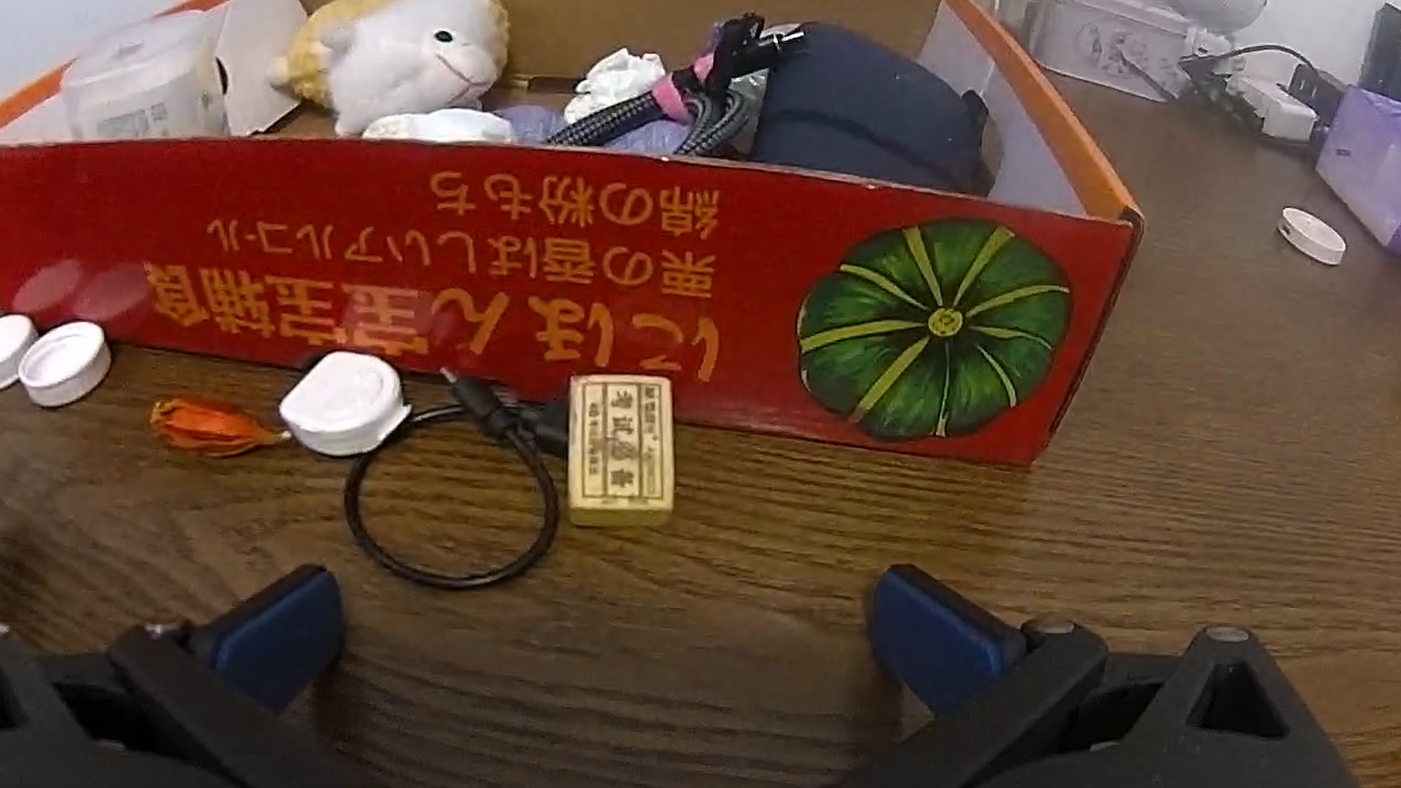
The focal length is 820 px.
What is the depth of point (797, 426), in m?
0.19
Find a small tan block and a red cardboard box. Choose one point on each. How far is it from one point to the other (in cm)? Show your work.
Small tan block: pixel (620, 450), depth ≈ 16.9 cm
Red cardboard box: pixel (389, 279), depth ≈ 18.1 cm
Difference across the image ≈ 6.4 cm
Depth difference = 18.1 − 16.9 = 1.2 cm
Straight-line distance = √(difference across the image² + depth difference²) = √(6.4² + 1.2²) = 6.5 cm
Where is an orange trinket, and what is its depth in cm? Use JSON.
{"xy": [208, 428], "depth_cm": 18.0}
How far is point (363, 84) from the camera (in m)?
0.27
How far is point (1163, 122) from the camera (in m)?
0.40
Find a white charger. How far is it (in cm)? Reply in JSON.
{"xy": [343, 406], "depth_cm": 18.3}
